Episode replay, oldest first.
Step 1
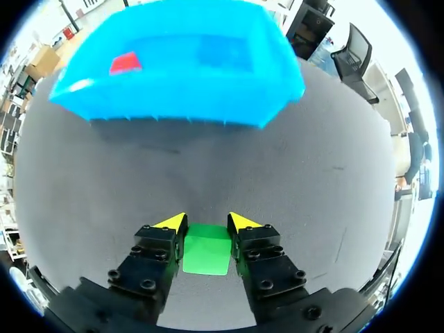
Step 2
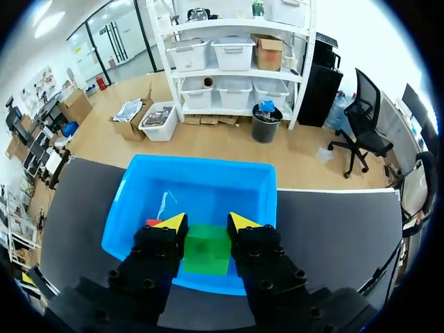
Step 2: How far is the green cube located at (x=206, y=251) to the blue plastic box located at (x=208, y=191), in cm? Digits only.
15.5

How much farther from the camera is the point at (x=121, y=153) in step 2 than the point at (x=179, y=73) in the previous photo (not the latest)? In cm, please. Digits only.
123.9

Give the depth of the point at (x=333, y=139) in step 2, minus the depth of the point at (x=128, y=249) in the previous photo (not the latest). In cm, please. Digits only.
105.9

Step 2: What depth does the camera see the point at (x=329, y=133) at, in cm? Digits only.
121.7

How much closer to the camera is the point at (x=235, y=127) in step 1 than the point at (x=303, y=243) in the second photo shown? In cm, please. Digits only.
4.2

